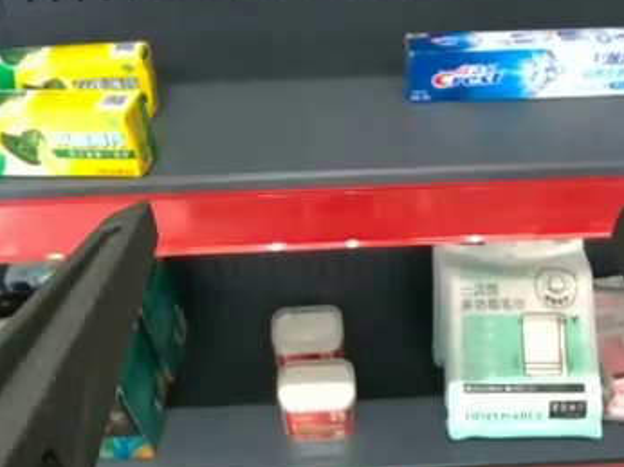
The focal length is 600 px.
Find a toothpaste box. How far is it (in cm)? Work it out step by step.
Location: (514, 65)
Edges: (545, 31), (548, 98)
Apparent size = √((548 − 545)² + (98 − 31)²) = 67 px
Actual size ≈ 4.7 cm
Depth = focal length × actual size ÷ apparent size = 600 × 4.7 ÷ 67 = 42.1 cm
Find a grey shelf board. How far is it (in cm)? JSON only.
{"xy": [311, 132], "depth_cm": 41.7}
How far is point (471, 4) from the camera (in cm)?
59.0
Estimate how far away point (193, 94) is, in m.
0.467
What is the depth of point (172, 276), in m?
0.756
